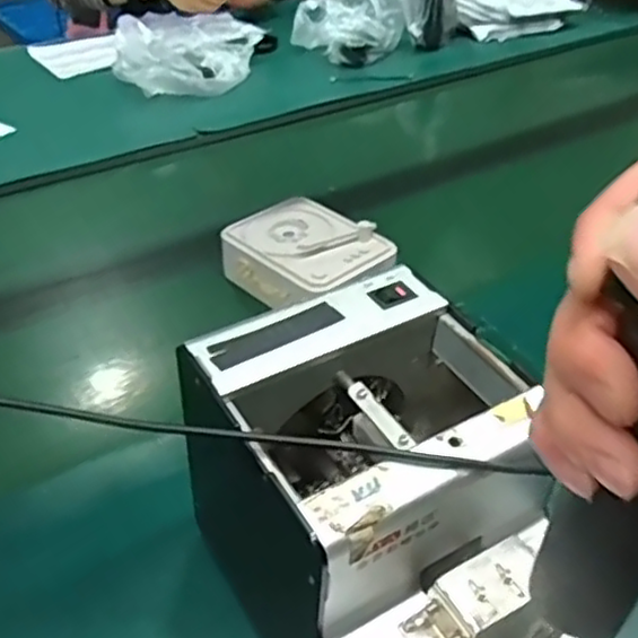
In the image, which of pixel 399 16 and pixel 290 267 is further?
pixel 399 16

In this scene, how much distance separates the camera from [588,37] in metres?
1.151

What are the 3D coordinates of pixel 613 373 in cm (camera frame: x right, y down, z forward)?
(7.4, 1.4, 18.8)

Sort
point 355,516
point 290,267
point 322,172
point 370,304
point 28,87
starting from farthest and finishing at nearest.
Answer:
point 322,172 > point 28,87 > point 290,267 > point 370,304 > point 355,516

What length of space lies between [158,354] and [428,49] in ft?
2.327

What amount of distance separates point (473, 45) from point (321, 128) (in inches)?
10.01

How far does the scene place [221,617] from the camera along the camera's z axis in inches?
15.20

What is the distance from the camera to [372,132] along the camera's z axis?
117.6 centimetres

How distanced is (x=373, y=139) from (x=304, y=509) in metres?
0.977

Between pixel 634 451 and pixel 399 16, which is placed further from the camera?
pixel 399 16

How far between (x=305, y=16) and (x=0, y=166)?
474 mm

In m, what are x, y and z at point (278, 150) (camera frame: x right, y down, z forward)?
(-0.064, -0.263, 1.192)

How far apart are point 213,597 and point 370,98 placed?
0.756 metres

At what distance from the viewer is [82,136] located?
2.932ft

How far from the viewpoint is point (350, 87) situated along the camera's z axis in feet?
3.293

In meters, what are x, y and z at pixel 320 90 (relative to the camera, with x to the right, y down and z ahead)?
(0.002, -0.300, 1.003)

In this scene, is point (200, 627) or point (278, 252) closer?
point (200, 627)

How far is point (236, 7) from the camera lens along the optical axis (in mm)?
1174

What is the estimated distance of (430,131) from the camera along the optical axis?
3.922 feet

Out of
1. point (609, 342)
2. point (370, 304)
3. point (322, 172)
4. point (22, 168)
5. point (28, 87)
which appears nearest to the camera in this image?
point (609, 342)

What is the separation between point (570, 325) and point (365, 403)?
0.467 ft

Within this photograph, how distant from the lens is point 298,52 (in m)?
1.080

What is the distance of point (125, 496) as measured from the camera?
423 mm
